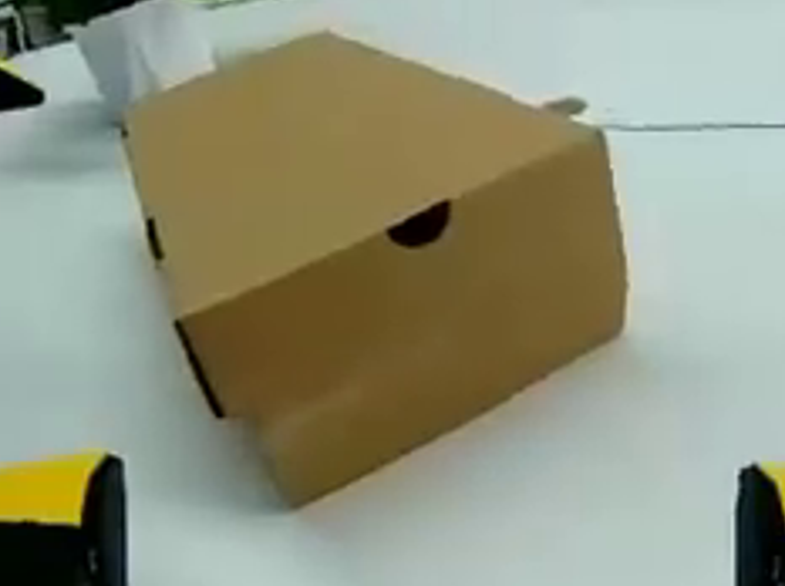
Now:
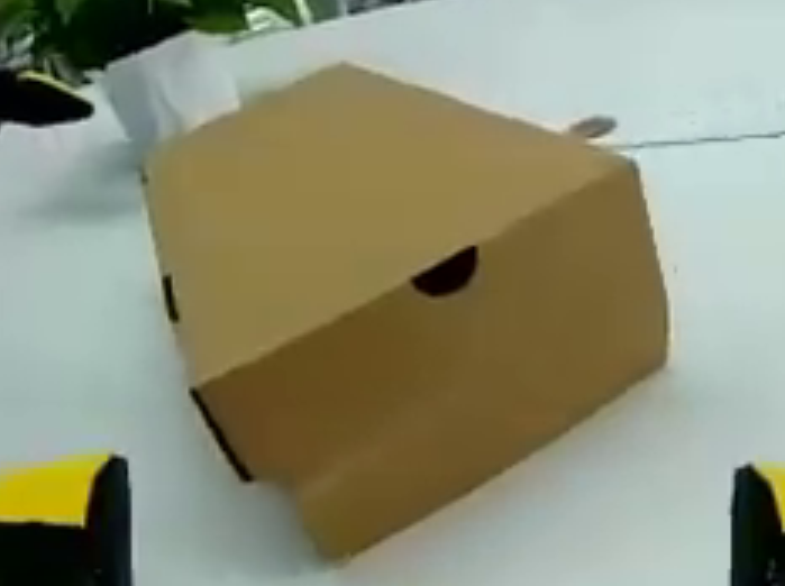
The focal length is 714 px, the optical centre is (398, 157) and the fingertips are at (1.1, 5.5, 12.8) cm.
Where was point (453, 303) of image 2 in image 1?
[426, 255]
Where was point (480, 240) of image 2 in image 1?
[453, 196]
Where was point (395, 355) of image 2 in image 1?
[369, 302]
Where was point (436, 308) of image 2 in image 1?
[410, 258]
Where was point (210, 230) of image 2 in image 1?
[189, 180]
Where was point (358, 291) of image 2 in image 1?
[336, 238]
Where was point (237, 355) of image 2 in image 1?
[219, 292]
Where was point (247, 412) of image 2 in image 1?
[225, 349]
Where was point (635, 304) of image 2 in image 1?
[597, 269]
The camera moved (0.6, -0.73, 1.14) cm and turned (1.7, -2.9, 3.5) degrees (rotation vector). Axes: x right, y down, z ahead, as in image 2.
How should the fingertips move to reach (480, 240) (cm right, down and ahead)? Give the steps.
Same point in image 1: (453, 196)
Lens distortion: small
With the camera's turn undone = (453, 196) rotated by (-1.7, 2.9, -3.5) degrees = (493, 213)
Parallax in y = 213 - 240 = -27 px
Pixels from centre = 213 - 157 = 56 px
Depth = (focal length * move down - pixels from centre * move ahead) / parallax = (714 * (-0.73) - 56 * 1.14) / (-27) = (-521.22 - 63.84) / (-27) = -585.06 / (-27) = 21.7 cm
Right of the camera = (x - centre x) * depth / focal length = (480 - 398) * 21.7 / 714 = 2.5 cm
Down from the camera = (y - centre y) * depth / focal length = (240 - 157) * 21.7 / 714 = 2.5 cm
From the fingertips = (right, down, depth) - fingertips = (2.5, 2.5, 21.7) - (1.1, 5.5, 12.8) = (1.4, -3.0, 8.9) cm
Is that point where the fingertips would close? no
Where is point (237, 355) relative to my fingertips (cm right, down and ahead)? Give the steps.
Same point in image 1: (219, 292)
Lens distortion: too large to triangulate
Depth ~ 19.2 cm
Right of the camera ~ -4.5 cm
Down from the camera ~ 5.6 cm
From the fingertips = (right, down, depth) - fingertips = (-4.5, 5.6, 19.2) - (1.1, 5.5, 12.8) = (-5.6, 0.1, 6.4) cm
Is that point where the fingertips would close? no
